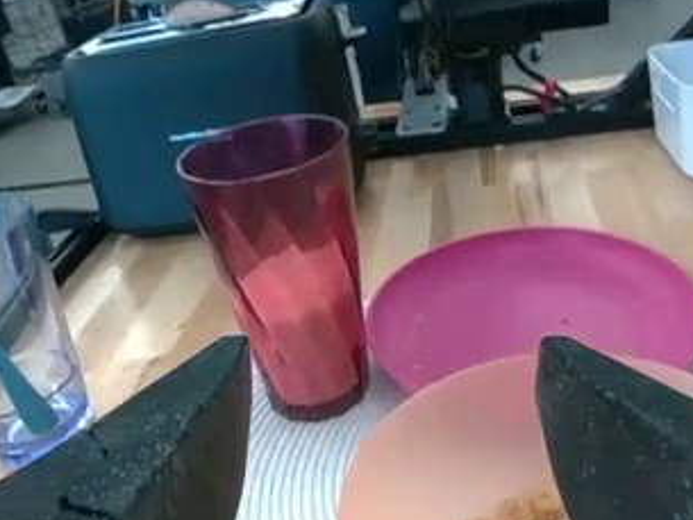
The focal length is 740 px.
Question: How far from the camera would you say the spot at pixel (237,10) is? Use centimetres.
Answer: 63.8

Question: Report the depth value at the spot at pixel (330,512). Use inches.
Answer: 14.4

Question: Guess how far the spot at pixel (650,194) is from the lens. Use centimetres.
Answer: 59.5

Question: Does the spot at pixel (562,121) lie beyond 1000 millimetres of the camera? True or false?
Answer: False.

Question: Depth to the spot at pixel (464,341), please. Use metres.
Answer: 0.456

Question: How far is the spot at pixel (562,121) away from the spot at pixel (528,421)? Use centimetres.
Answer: 45.9

